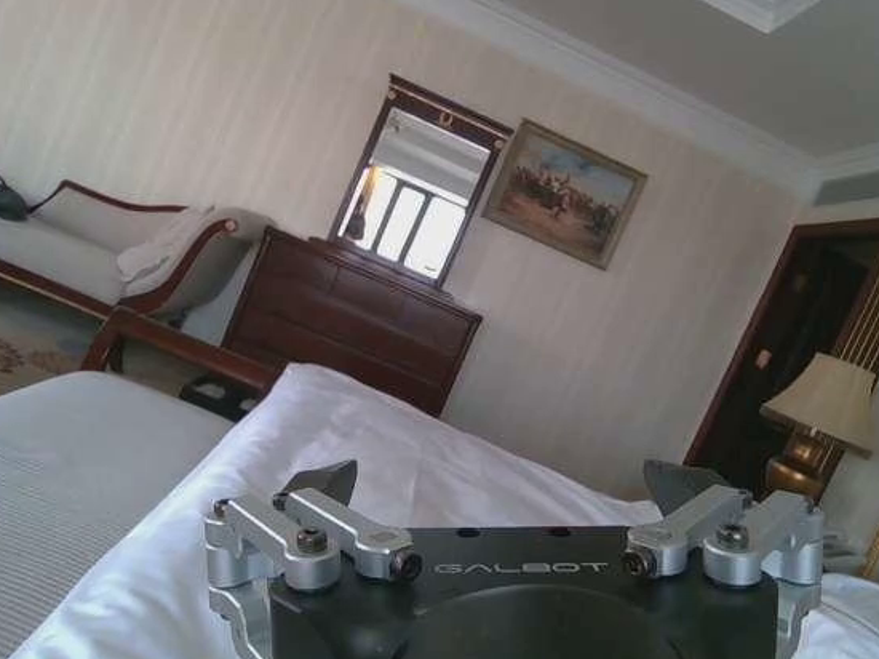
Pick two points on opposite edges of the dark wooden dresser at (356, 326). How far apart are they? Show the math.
True size: about 114.3 cm
Opposite edges: (247, 283), (460, 367)
Size in the image = sqrt((460 - 247)^2 + (367 - 283)^2) = 229 px
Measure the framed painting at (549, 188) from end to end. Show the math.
True size: about 79.9 cm
Opposite edges: (501, 166), (625, 223)
Size in the image = sqrt((625 - 501)^2 + (223 - 166)^2) = 136 px
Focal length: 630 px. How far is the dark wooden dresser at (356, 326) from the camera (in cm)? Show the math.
Depth = focal length * true size / size in the image = 630 * 114.3 / 229 = 314.4 cm
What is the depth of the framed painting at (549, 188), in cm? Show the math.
Depth = focal length * true size / size in the image = 630 * 79.9 / 136 = 370.1 cm
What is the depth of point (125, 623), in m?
0.556
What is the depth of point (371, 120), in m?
3.534
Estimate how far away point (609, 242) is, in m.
3.718
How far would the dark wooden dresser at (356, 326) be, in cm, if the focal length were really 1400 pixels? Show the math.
Depth = focal length * true size / size in the image = 1400 * 114.3 / 229 = 698.8 cm
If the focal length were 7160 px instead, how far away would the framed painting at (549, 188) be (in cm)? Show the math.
Depth = focal length * true size / size in the image = 7160 * 79.9 / 136 = 4206.5 cm
